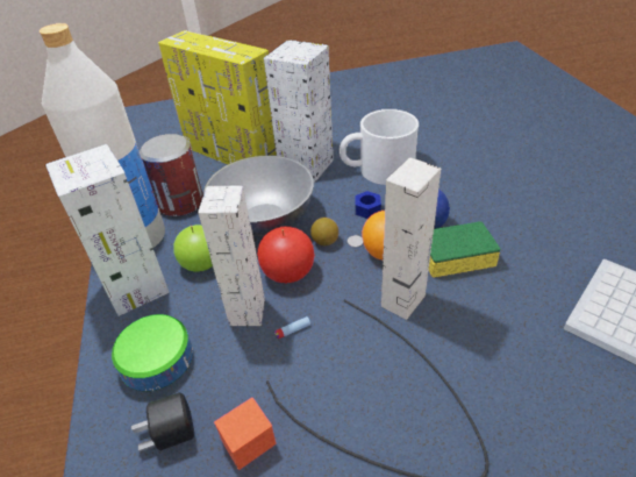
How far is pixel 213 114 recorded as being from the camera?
82.1cm

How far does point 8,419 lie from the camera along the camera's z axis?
4.512 ft

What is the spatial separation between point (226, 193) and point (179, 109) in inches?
16.78

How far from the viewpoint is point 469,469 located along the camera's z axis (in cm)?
47.7

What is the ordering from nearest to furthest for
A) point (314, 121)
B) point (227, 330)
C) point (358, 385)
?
point (358, 385) → point (227, 330) → point (314, 121)

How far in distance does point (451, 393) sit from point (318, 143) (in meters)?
0.43

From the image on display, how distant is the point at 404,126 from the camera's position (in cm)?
82.4

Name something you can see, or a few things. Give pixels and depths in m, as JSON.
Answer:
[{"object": "box", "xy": [220, 95], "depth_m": 0.782}, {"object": "can", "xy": [172, 175], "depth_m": 0.726}, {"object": "ball", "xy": [324, 232], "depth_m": 0.686}]

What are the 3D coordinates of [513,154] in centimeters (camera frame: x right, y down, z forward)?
(33.4, -14.5, 85.6)

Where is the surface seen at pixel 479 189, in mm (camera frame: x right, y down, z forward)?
(255, -78, 790)

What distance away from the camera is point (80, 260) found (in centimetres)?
183.4

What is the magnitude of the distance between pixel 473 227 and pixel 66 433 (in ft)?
4.01

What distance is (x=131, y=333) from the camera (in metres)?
0.57

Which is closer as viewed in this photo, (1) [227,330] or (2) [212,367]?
(2) [212,367]

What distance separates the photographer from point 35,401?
1410 mm

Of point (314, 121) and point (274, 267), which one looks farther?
point (314, 121)

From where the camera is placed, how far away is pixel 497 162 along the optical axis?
33.12 inches

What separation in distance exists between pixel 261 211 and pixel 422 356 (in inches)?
13.41
